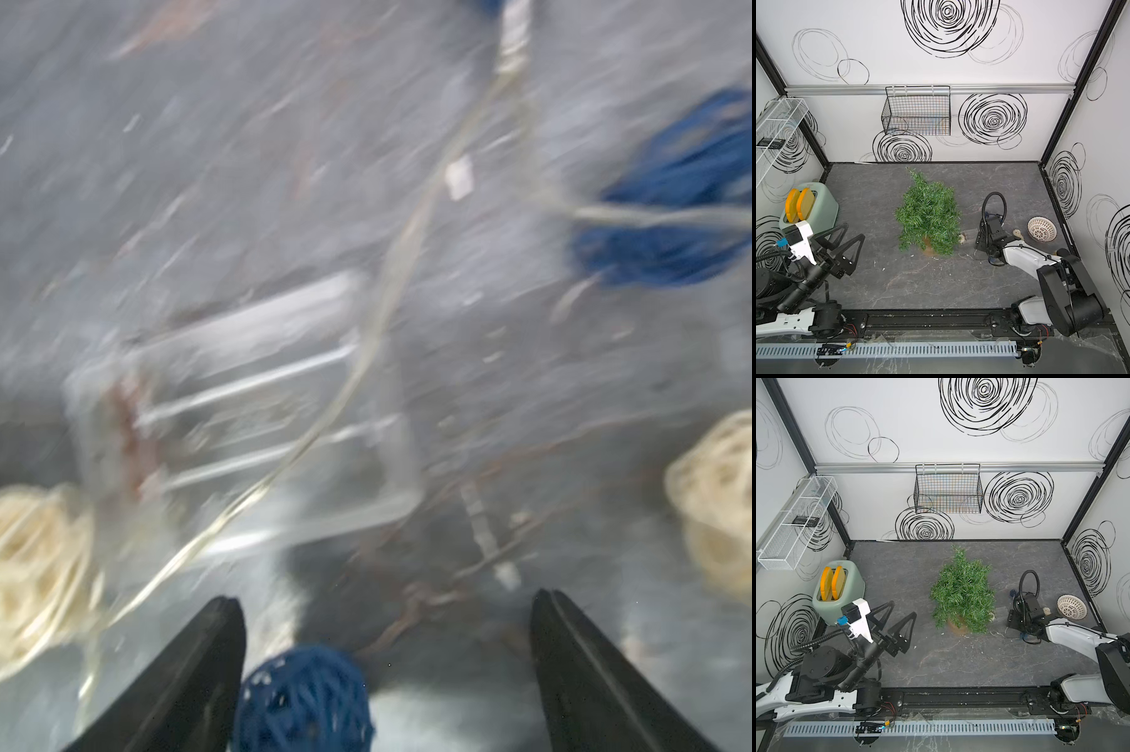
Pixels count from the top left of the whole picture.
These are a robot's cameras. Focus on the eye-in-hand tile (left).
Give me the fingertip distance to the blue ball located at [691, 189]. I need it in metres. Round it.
Estimated at 0.11m.

